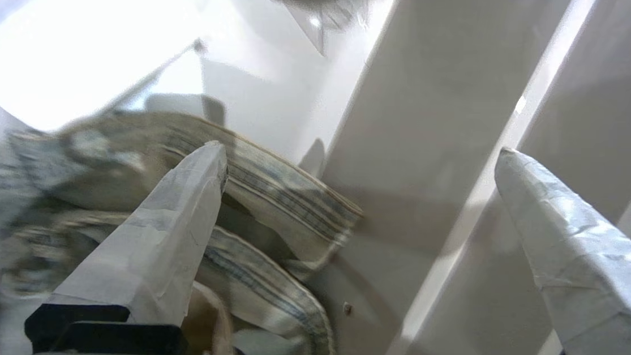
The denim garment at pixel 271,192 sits 224 millimeters from the camera.
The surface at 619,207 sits 146 millimeters from the camera.
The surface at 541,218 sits 105 millimeters from the camera.
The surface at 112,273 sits 84 millimeters from the camera.
